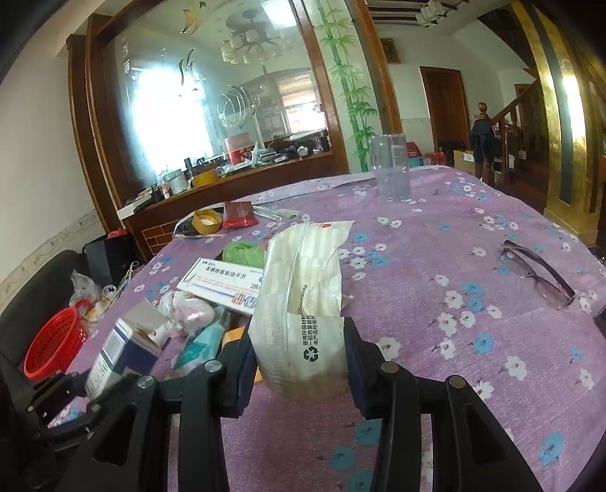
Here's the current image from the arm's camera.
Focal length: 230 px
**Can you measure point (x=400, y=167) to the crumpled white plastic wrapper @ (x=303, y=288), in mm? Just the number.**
446

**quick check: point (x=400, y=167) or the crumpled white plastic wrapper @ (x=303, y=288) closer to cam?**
crumpled white plastic wrapper @ (x=303, y=288)

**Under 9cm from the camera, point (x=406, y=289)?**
no

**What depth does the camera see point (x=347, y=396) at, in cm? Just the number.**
15.1

